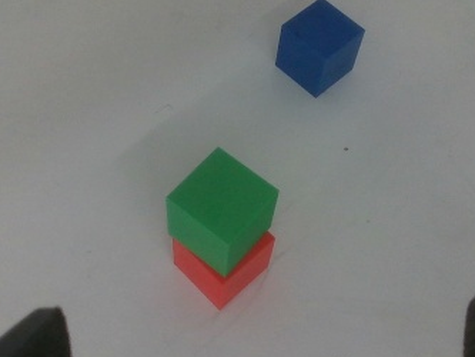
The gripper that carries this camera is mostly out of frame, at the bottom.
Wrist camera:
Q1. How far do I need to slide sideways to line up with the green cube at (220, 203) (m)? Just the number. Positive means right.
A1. -0.022

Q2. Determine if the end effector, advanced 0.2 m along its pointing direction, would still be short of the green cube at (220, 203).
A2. Yes.

